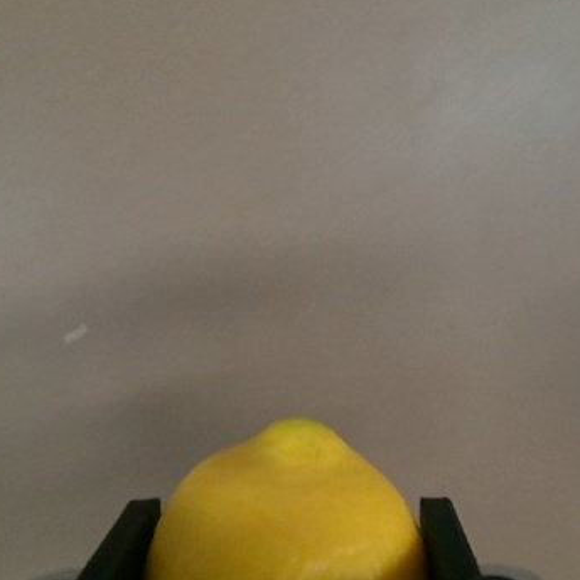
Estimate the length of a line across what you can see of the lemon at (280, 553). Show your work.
Actual span ≈ 5.5 cm
Opposite edges: (149, 553), (422, 553)
Span in the image = 422 - 149 = 273 px
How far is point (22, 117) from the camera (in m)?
0.314
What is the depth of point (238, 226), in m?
0.319
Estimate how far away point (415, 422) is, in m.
0.331
